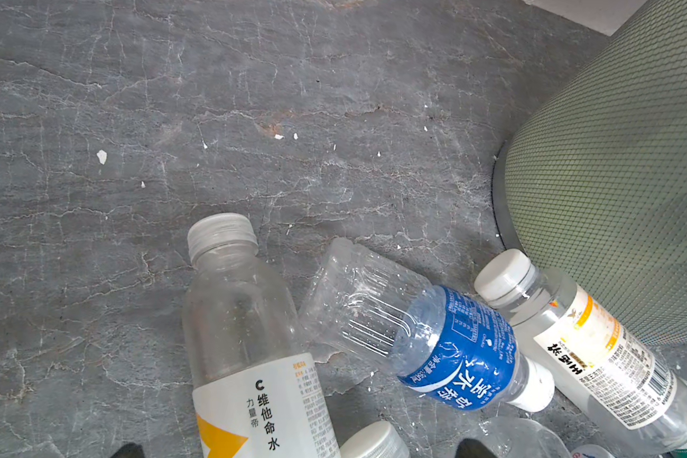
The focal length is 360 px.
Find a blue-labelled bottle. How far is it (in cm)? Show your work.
Position in the image: (417, 329)
Edge pixels: (409, 387), (455, 291)
Apparent size = √((455 − 409)² + (387 − 291)²) = 106 px
Physical size ≈ 6.1 cm
Depth = focal length × physical size ÷ apparent size = 360 × 6.1 ÷ 106 = 20.7 cm
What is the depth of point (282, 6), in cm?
32.9
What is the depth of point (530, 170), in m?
0.282
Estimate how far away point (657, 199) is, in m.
0.207
